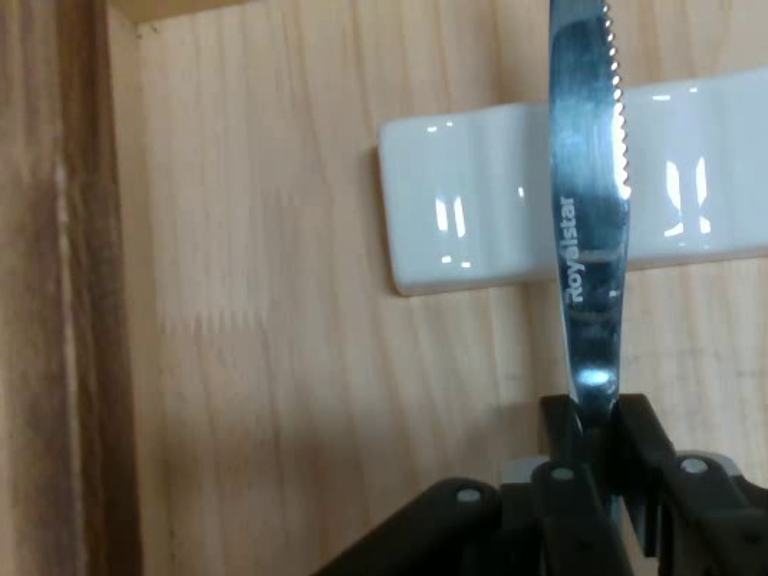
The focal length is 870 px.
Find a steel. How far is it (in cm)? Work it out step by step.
Position in the image: (586, 94)
Edges: (553, 212), (627, 209)
Apparent span = √((627 − 553)² + (212 − 209)²) = 74 px
Real span ≈ 1.5 cm
Distance = focal length × real span / apparent span = 870 × 1.5 / 74 = 17.6 cm
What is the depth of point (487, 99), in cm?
23.8
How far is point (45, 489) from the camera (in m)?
0.13
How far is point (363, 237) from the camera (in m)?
0.24
